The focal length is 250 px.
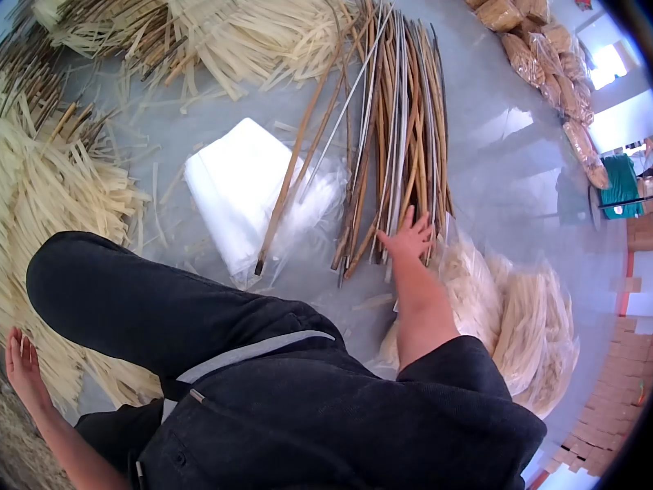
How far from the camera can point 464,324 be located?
52.7 centimetres

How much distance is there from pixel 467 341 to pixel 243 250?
60.2 centimetres

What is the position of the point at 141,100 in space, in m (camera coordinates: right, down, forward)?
(-0.655, -0.531, 0.607)

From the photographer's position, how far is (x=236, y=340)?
307mm

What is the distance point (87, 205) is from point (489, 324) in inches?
47.50

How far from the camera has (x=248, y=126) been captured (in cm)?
90.4

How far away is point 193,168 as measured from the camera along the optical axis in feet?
2.117

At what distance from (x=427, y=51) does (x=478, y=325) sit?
1.109 m

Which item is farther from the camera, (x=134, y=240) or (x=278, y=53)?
(x=278, y=53)

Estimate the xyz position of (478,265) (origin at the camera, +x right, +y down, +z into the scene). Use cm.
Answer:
(39.0, 5.2, 55.3)

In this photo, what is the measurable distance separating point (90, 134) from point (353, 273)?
3.151ft

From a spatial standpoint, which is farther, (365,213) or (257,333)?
(365,213)

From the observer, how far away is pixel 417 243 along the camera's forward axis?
1.936 ft

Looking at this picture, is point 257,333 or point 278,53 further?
point 278,53

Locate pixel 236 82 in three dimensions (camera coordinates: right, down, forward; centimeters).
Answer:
(-28.9, -55.0, 67.5)

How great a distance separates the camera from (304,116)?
72.1 centimetres

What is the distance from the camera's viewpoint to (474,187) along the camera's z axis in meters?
0.854

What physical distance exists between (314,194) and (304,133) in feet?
0.703

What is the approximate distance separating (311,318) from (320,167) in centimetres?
46.7

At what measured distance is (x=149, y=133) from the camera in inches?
24.35

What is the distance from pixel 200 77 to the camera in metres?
0.658
